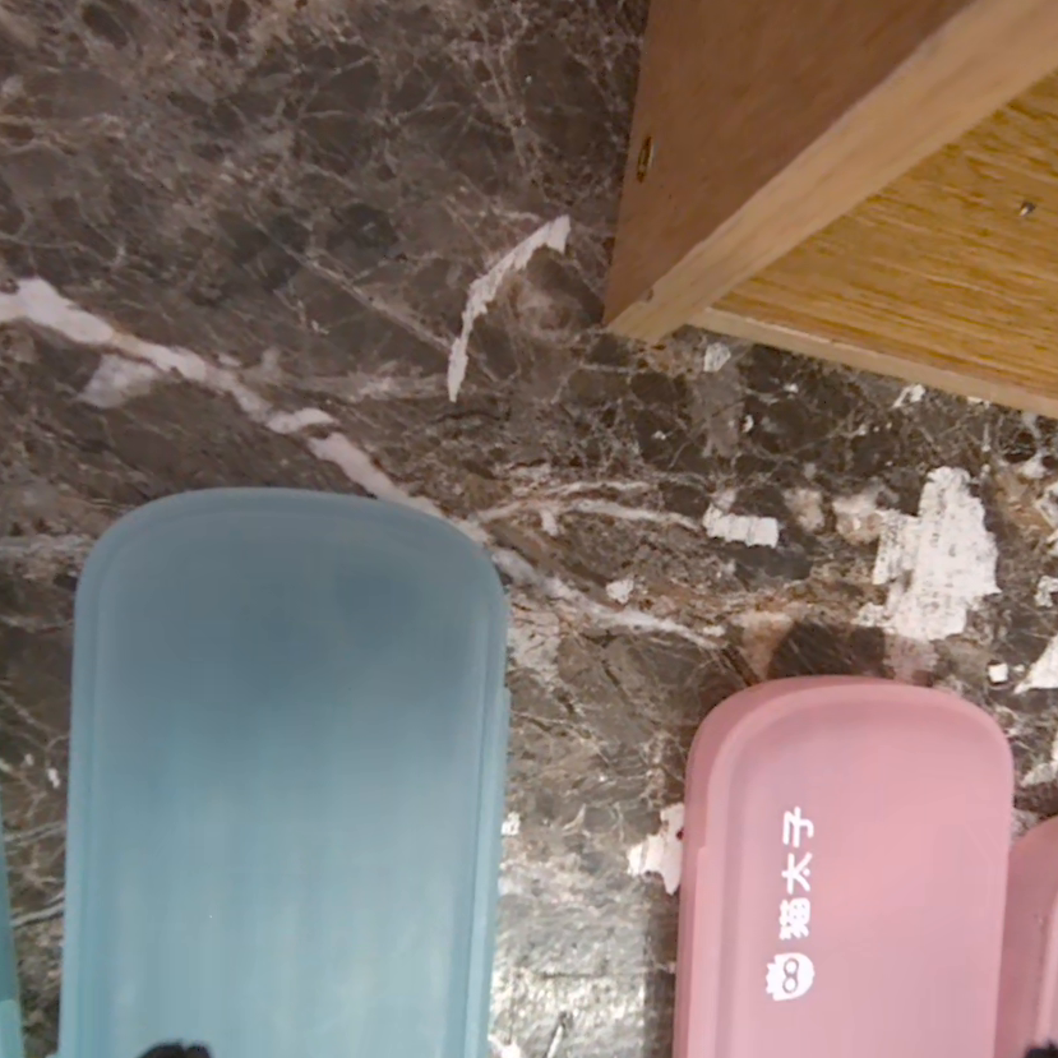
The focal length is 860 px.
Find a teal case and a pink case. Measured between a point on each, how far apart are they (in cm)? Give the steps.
Teal case: at (289, 797), depth ≈ 15.7 cm
Pink case: at (845, 971), depth ≈ 18.6 cm
Difference across the image ≈ 11.7 cm
Depth difference = 18.6 − 15.7 = 2.9 cm
Distance = √(difference across the image² + depth difference²) = √(11.7² + 2.9²) = 12.1 cm
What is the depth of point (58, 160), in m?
0.154
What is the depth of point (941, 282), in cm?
17.6
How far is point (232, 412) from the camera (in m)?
0.164
